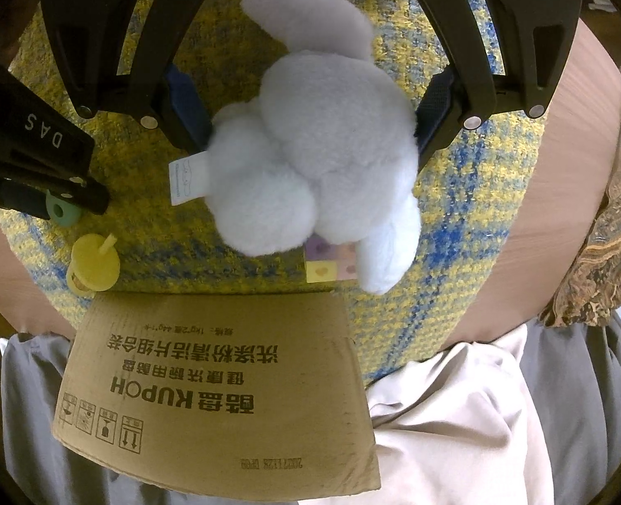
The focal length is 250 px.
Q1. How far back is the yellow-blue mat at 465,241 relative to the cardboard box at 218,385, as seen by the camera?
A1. About 5.1 cm.

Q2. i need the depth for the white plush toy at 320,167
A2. Looks like 7.6 cm.

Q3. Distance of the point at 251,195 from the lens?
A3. Looks like 7.5 cm.

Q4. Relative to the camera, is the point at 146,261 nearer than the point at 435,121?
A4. No.

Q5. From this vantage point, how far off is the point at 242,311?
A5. About 17.9 cm.

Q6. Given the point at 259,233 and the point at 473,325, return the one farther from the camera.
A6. The point at 473,325 is the more distant one.

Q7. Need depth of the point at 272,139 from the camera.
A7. Roughly 7.8 cm.

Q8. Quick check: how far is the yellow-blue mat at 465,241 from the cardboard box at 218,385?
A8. Approximately 21.2 cm.

